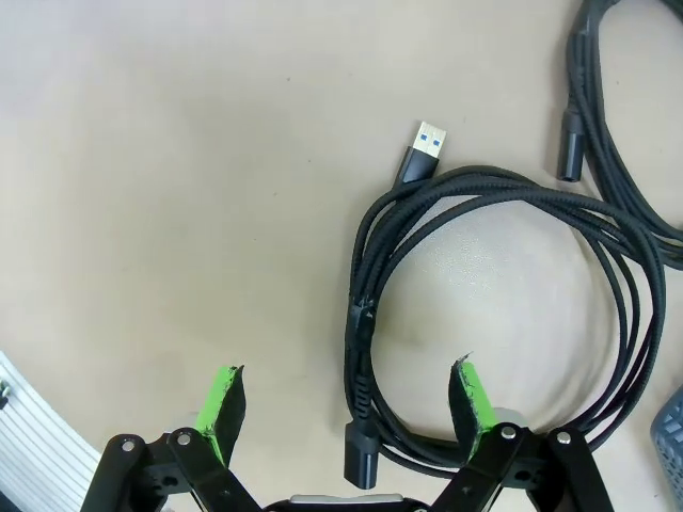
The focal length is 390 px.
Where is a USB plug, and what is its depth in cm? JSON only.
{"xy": [421, 159], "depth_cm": 15.4}
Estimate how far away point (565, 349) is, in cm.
18.0
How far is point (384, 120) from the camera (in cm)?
15.6
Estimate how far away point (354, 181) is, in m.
0.163
